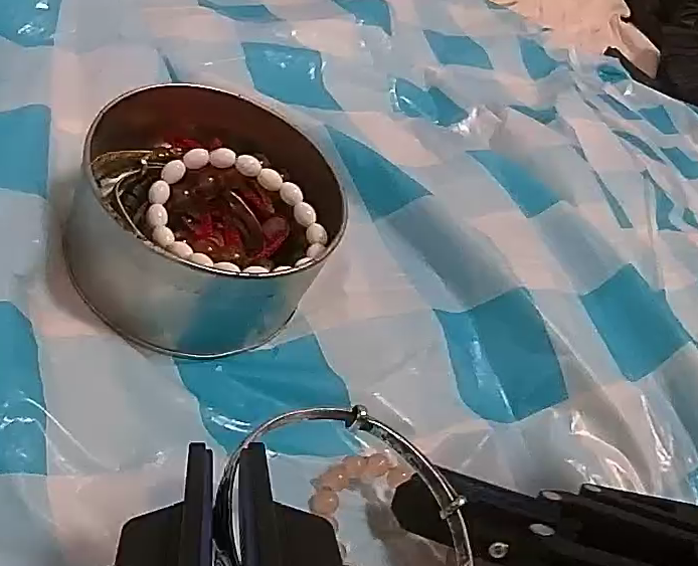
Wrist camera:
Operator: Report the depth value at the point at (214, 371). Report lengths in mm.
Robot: Close to 210 millimeters.
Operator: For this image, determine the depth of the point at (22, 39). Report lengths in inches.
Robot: Its depth is about 10.2 inches.
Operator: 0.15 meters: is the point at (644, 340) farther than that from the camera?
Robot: yes
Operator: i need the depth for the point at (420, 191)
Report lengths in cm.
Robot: Maybe 29.8 centimeters.
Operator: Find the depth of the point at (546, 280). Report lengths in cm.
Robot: Depth: 30.5 centimeters.
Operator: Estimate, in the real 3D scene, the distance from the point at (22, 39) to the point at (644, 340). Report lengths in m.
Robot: Roughly 0.354 meters.
